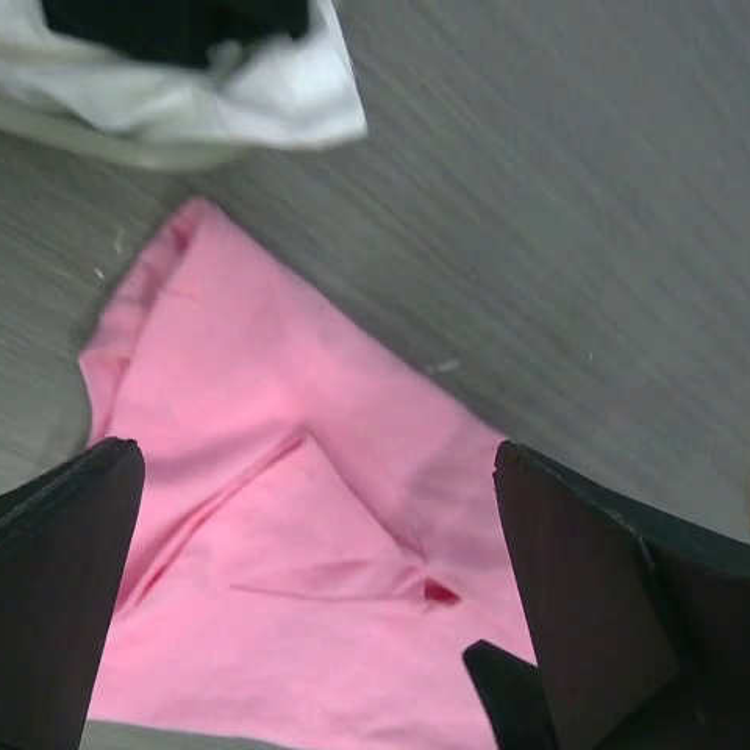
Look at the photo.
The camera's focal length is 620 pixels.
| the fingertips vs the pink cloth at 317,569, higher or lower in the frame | higher |
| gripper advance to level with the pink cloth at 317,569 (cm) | 5.4 |
